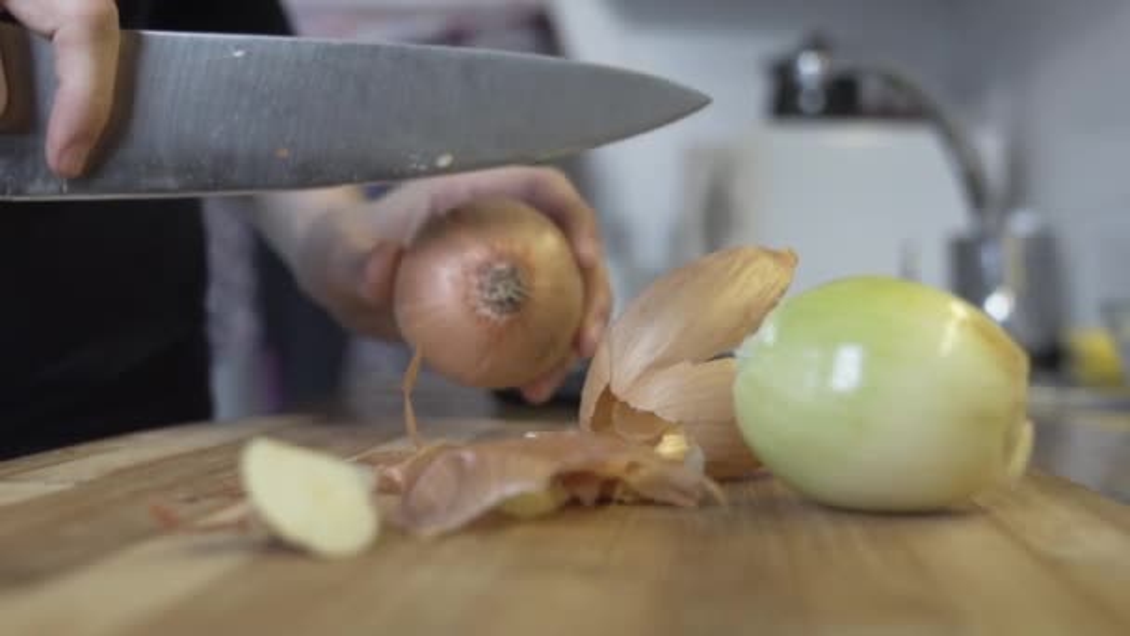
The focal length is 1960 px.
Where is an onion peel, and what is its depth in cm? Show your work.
Location: (538, 471)
Endpoints: (404, 486), (712, 482)
Size in pixels = √((712 - 404)² + (486 - 482)²) = 308 px
True size ≈ 8.8 cm
Depth = focal length · true size / size in pixels = 1960 · 8.8 / 308 = 56.0 cm
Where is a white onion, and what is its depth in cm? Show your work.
Location: (883, 397)
Endpoints: (738, 374), (1028, 423)
Size in pixels = √((1028 - 738)² + (423 - 374)²) = 294 px
True size ≈ 8.4 cm
Depth = focal length · true size / size in pixels = 1960 · 8.4 / 294 = 56.0 cm
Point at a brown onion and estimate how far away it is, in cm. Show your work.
Location: (489, 294)
Endpoints: (428, 224), (554, 367)
Size in pixels = √((554 - 428)² + (367 - 224)²) = 191 px
True size ≈ 7.1 cm
Depth = focal length · true size / size in pixels = 1960 · 7.1 / 191 = 72.9 cm
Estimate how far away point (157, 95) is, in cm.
67.9
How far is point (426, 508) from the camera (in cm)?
55.3
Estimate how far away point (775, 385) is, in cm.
57.0
